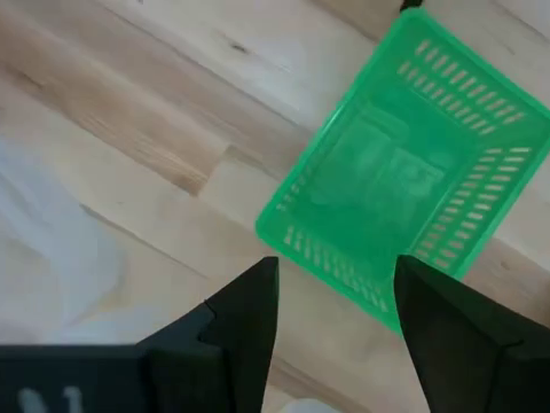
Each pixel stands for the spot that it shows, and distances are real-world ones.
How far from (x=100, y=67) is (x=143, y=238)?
4.67 inches

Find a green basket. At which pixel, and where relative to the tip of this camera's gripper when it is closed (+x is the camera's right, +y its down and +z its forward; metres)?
[414, 172], offset (0.079, -0.044, 0.150)

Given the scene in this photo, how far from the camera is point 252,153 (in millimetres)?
261

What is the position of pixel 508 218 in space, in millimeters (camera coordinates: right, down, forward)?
(169, 9, 257)

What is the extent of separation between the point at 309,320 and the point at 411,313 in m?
0.18

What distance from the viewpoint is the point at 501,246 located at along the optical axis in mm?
258

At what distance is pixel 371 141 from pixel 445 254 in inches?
3.55

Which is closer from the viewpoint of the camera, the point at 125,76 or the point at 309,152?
the point at 309,152

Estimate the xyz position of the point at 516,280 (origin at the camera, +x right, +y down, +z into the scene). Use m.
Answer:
(0.177, 0.054, 0.258)

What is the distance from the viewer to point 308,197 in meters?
0.26

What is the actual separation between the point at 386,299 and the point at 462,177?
0.337 feet

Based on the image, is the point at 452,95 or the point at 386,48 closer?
the point at 386,48

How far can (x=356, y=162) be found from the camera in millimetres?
258

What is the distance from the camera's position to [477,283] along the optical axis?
25.9 centimetres

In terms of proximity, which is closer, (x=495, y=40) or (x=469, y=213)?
(x=469, y=213)

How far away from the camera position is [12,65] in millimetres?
263

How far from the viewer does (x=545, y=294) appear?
0.26m

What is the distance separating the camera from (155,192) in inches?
10.36
